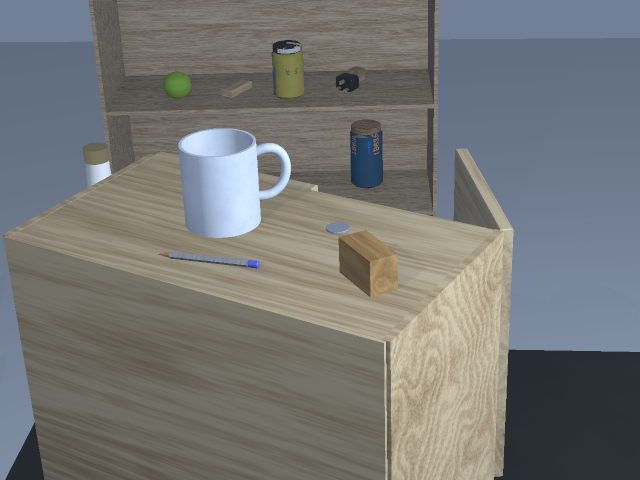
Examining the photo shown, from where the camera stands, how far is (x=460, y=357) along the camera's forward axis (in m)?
1.140

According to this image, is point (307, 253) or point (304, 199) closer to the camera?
point (307, 253)

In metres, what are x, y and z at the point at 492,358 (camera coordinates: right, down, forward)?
(0.177, 0.121, 1.220)

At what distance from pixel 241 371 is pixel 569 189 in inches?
126.48

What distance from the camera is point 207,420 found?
1.147 m

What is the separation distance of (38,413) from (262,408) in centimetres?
31.5

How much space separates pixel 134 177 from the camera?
1322mm

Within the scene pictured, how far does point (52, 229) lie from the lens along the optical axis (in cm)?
121.0

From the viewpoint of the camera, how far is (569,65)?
5.354 meters

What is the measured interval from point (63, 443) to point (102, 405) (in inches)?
3.78

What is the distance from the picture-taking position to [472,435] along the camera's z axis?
121.6cm

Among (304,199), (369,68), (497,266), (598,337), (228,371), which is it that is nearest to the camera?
(228,371)

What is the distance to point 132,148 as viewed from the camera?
2986 millimetres

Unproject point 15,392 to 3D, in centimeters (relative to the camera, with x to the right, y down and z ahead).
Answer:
(-79.8, 40.0, 312.2)

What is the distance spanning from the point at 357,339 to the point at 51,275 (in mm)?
350

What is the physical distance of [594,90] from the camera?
5048 mm

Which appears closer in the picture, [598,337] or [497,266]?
[497,266]

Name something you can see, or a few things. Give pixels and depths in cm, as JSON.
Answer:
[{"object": "pencil", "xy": [211, 259], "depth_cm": 112.7}]
